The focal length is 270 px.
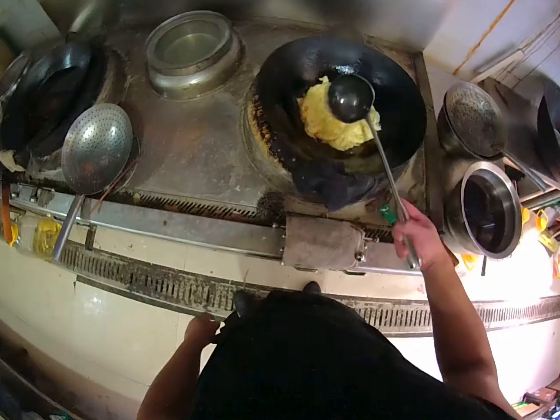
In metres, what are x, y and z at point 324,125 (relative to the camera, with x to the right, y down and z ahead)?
(0.124, -0.238, 0.720)

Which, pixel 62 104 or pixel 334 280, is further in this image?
pixel 334 280

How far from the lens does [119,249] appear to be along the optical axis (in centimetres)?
134.9

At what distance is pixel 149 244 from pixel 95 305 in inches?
21.95

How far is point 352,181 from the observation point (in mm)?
512

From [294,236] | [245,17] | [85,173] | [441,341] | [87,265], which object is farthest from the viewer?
[87,265]

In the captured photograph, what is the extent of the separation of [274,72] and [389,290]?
1.256 meters

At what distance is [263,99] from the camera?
658 mm

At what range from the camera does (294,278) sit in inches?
54.86

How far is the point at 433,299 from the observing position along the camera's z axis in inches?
16.10

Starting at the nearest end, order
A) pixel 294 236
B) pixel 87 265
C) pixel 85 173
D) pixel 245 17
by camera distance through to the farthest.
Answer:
1. pixel 294 236
2. pixel 85 173
3. pixel 245 17
4. pixel 87 265

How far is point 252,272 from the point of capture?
4.551ft

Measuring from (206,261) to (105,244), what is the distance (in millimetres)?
660

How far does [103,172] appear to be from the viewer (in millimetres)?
702

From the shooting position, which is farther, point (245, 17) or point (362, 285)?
point (362, 285)

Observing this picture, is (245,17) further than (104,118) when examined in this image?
Yes

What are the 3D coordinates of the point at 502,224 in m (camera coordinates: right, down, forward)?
(0.714, 0.045, 0.638)

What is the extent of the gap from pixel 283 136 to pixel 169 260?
103.1 centimetres

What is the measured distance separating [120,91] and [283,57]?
61.7cm

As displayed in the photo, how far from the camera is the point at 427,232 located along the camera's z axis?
44.5 cm

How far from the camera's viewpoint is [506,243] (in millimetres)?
612

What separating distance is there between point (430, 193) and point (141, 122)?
960mm

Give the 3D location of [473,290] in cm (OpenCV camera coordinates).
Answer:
(120.6, 50.1, 130.0)
